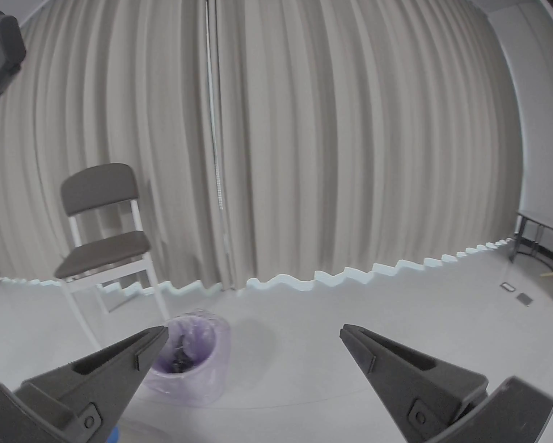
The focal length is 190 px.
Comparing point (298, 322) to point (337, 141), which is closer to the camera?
point (298, 322)

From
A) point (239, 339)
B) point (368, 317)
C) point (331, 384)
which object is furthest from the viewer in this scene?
point (368, 317)

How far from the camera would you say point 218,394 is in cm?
41.0

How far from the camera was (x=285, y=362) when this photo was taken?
585 mm

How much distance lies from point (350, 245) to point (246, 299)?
69.0 centimetres

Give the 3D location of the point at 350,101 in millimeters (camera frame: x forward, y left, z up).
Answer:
(895, -410, 639)

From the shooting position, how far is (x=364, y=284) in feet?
3.470

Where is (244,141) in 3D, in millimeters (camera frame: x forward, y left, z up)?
(917, 156, 412)

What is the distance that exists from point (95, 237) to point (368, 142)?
1784 millimetres

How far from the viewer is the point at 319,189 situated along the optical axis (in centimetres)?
95.9

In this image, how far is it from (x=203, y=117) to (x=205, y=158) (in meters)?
0.201

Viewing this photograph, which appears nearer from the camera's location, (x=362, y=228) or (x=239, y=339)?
(x=239, y=339)

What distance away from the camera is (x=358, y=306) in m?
0.867

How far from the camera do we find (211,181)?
87.0 cm

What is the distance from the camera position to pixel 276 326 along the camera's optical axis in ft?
2.522

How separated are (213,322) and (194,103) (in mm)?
988

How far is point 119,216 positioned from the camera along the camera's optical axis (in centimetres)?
92.4

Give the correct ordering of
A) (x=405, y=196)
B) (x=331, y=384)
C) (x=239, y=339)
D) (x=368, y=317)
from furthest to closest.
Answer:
(x=405, y=196), (x=368, y=317), (x=239, y=339), (x=331, y=384)

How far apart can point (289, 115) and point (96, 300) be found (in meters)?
1.629

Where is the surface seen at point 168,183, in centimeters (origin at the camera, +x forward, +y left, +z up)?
(88.6, 56.5, 21.1)

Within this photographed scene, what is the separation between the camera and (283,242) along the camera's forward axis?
42.00 inches

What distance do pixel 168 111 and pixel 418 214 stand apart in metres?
1.605

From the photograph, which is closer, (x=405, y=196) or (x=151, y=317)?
(x=151, y=317)
